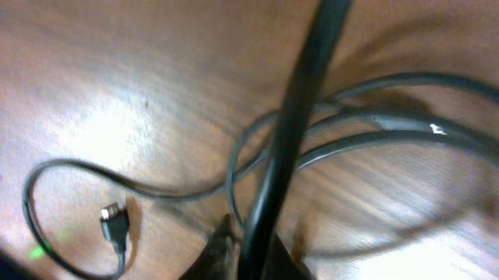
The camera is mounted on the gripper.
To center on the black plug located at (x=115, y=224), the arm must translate left.
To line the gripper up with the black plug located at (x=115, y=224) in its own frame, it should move 12.4 centimeters to the left and 9.9 centimeters down.
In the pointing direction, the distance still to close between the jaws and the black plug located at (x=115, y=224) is 10.8 centimeters.
